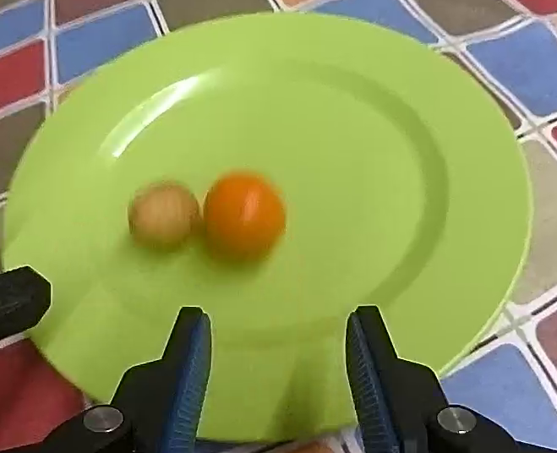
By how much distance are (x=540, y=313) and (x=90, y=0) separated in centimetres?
36.1

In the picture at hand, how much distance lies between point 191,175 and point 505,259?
0.446 feet

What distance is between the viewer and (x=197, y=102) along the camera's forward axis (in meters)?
0.254

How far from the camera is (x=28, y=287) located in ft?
0.428

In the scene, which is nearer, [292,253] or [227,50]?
[292,253]

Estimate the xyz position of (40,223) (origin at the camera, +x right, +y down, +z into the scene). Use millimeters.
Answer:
(-100, 0, 204)

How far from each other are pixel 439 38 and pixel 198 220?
0.183 metres

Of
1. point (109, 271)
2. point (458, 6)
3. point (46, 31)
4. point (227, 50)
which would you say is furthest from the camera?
point (46, 31)

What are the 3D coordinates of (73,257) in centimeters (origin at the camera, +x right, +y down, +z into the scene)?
(-8.2, 1.3, 19.8)

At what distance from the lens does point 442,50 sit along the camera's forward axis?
277mm

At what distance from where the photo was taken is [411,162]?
0.220m

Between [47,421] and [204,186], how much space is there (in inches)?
4.63

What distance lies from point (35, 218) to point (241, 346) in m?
0.104

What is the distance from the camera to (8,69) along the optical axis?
1.006 ft

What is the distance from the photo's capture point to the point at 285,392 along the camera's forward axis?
15.7 centimetres

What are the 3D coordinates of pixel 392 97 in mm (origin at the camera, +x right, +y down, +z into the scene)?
(54, -61, 239)

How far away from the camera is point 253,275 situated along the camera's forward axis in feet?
0.646

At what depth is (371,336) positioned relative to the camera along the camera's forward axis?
0.348ft

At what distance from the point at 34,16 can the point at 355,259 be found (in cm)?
31.6

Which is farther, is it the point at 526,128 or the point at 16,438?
the point at 526,128

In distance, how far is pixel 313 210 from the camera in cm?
21.2

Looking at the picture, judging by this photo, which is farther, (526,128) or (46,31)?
(46,31)

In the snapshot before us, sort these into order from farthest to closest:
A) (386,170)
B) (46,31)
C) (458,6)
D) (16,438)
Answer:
(46,31)
(458,6)
(386,170)
(16,438)
